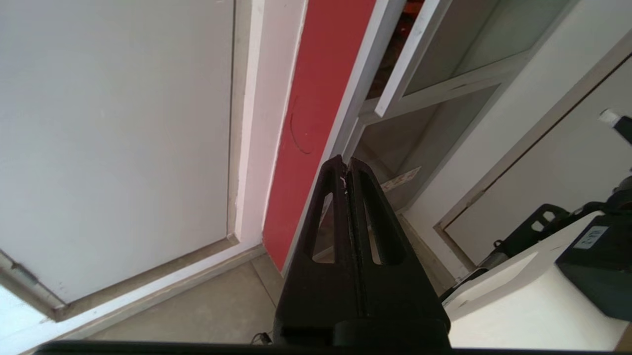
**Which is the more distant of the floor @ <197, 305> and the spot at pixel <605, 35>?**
the floor @ <197, 305>

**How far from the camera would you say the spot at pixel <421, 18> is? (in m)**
about 0.446m

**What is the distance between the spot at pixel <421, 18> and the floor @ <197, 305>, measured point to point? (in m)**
about 1.166m

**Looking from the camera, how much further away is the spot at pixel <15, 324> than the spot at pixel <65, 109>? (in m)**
about 0.262m

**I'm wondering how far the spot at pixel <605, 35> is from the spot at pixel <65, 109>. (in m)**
about 1.127m

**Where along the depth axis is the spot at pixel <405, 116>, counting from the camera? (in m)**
about 0.713m

